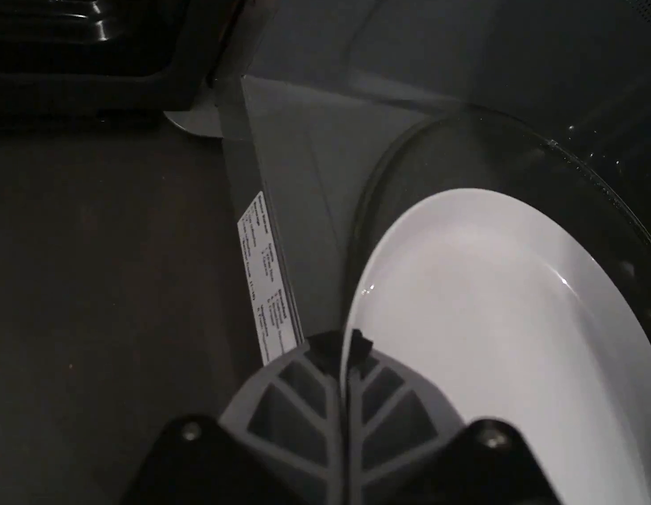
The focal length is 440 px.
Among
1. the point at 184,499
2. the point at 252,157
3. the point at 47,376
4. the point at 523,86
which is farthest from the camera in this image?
the point at 523,86

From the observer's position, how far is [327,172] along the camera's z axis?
180 mm

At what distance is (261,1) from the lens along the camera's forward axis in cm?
16.4

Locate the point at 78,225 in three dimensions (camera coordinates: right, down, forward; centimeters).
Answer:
(-9.9, -1.0, 16.7)

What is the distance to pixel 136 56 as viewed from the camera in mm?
159

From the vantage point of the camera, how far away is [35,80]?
0.477 feet

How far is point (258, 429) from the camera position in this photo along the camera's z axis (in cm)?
8.7

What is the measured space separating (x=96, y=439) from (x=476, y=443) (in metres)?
0.13

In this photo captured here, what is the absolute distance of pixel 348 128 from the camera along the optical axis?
200 mm

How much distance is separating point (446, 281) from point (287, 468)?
0.12m

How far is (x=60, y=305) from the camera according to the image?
15.1cm

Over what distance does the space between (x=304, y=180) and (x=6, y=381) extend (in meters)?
0.13

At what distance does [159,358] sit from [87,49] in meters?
0.12

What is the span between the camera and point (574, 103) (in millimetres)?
287

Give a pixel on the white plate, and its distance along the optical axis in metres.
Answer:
(515, 349), 0.187 metres

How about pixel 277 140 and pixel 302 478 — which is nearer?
pixel 302 478

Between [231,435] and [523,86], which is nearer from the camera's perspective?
[231,435]

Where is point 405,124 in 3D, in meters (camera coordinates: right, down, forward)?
(0.042, -0.068, 0.223)
